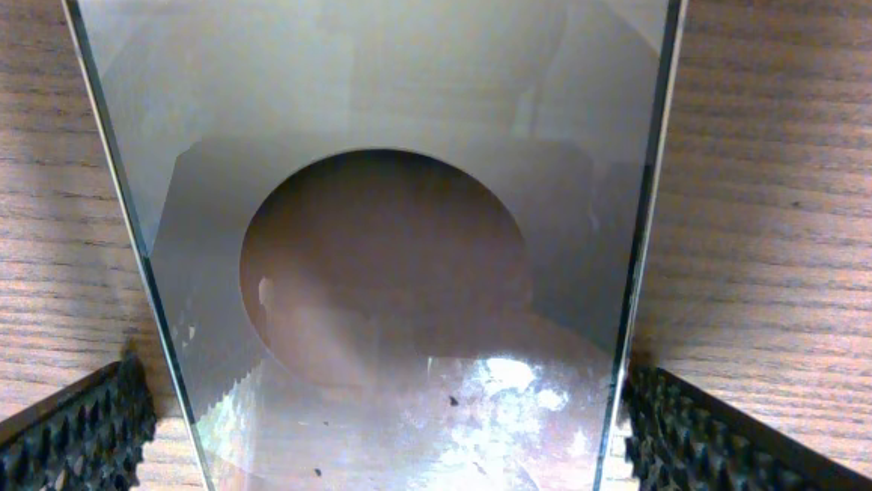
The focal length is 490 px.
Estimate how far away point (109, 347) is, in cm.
9.5
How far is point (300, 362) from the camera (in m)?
0.087
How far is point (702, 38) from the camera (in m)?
0.070
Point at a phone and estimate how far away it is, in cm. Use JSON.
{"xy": [380, 109], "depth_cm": 6.8}
